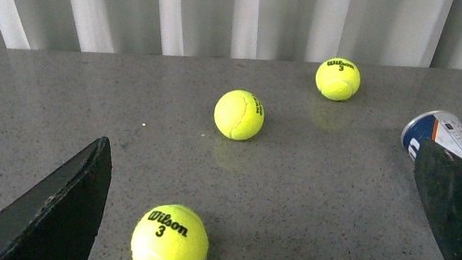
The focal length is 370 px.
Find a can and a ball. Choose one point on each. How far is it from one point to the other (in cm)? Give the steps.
Can: pixel (450, 138), depth ≈ 39.1 cm
Ball: pixel (169, 244), depth ≈ 31.0 cm
Gap across the image ≈ 29.5 cm
Depth gap = 39.1 - 31.0 = 8.1 cm
Distance = √(gap across the image² + depth gap²) = √(29.5² + 8.1²) = 30.6 cm
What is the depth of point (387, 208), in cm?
42.4
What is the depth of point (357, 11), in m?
0.66
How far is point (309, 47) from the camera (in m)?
0.71
